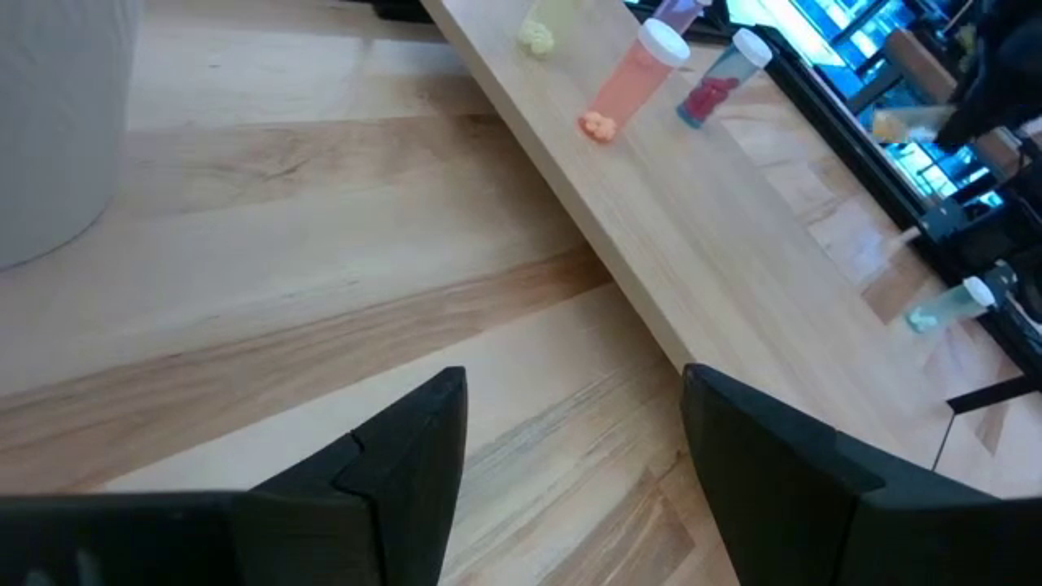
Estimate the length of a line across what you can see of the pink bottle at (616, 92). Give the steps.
Actual span ≈ 6.6 cm
Endpoints: (581, 129), (675, 31)
Span in pixels = √((675 - 581)² + (129 - 31)²) = 136 px
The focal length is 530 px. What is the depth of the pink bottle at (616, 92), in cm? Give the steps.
Distance = focal length · actual span / span in pixels = 530 · 6.6 / 136 = 25.7 cm
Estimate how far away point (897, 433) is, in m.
0.290
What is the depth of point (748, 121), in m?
0.547
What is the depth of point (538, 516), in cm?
21.2
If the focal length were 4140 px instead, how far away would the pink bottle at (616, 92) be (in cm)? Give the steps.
Distance = focal length · actual span / span in pixels = 4140 · 6.6 / 136 = 200.9 cm
